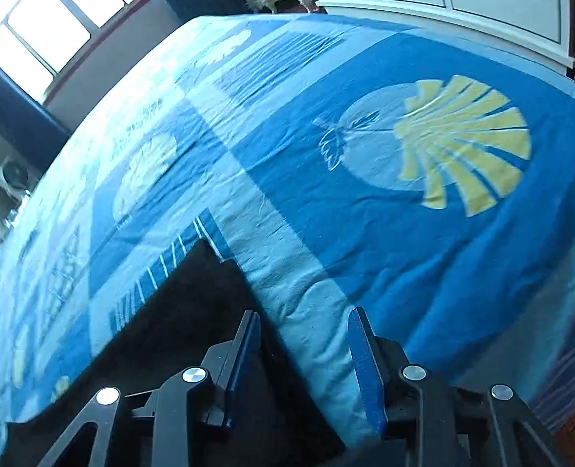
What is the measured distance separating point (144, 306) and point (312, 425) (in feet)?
0.503

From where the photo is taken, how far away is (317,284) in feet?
0.517

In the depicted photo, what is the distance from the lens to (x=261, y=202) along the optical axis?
0.207 m

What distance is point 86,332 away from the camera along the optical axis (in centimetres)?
25.2

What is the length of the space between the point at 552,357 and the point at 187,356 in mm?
203

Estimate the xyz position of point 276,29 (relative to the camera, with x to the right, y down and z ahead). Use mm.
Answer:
(-23, -325, 402)

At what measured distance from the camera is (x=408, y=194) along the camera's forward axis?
6.17 inches

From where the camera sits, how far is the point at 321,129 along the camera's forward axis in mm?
216

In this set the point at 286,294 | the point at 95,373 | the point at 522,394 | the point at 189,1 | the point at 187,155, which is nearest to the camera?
the point at 522,394

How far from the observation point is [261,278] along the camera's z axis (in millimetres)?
177

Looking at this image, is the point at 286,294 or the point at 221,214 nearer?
the point at 286,294

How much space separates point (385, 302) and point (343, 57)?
0.799 ft

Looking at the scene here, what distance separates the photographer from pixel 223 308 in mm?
174

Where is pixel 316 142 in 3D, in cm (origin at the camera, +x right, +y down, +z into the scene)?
(2.0, -6.6, 21.1)

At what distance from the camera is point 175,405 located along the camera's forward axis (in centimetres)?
6.2

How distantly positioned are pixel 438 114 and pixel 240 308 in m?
0.177

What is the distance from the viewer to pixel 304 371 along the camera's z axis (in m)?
0.139

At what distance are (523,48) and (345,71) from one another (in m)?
0.852

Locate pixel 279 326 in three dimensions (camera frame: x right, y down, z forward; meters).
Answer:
(-0.005, 0.050, 0.157)

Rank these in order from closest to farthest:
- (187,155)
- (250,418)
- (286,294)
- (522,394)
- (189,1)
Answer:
(522,394) < (250,418) < (286,294) < (187,155) < (189,1)

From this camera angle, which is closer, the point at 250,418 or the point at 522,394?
the point at 522,394

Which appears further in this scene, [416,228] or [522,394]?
[416,228]

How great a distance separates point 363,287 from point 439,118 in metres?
0.124
